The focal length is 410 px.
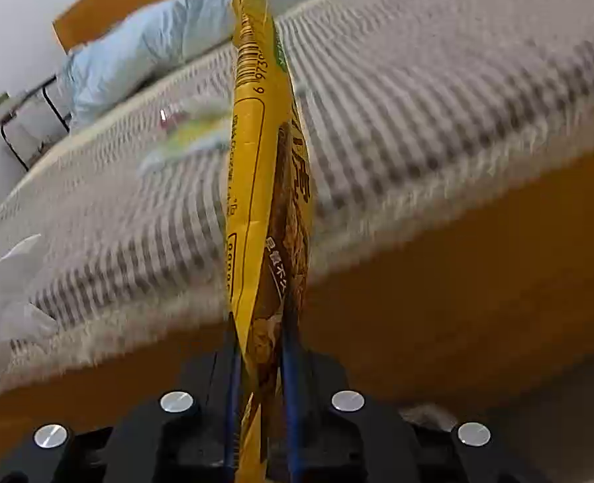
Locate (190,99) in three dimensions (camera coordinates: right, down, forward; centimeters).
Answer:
(-15.6, -20.9, 56.4)

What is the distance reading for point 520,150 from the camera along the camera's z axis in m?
0.214

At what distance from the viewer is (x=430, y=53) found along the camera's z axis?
0.945 feet

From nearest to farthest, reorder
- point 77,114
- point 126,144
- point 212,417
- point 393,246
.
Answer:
point 212,417 < point 393,246 < point 126,144 < point 77,114

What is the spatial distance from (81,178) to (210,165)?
1.321 ft

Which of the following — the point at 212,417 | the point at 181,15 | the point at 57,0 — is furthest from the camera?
the point at 57,0

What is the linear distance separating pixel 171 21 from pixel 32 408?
3.629 feet

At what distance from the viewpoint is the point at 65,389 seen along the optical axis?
12.84 inches

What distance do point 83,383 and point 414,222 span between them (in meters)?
0.309

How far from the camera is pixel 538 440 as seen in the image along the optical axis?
41.3 centimetres

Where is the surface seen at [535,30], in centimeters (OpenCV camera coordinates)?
(18.0, -15.1, 23.4)

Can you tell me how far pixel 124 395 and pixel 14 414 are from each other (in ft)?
0.604

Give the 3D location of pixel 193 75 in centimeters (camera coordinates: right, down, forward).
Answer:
(-22.7, -36.9, 83.4)

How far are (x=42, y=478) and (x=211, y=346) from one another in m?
0.250

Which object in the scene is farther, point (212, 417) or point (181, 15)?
point (181, 15)

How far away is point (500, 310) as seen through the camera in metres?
0.301

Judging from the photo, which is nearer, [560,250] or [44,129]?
[560,250]

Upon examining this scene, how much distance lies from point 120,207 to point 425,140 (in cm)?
25.6

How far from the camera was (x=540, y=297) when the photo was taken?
0.299 meters

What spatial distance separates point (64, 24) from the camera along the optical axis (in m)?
1.770

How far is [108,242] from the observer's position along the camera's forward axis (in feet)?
0.955

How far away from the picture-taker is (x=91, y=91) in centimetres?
130.3

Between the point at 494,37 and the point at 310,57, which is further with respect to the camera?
the point at 310,57
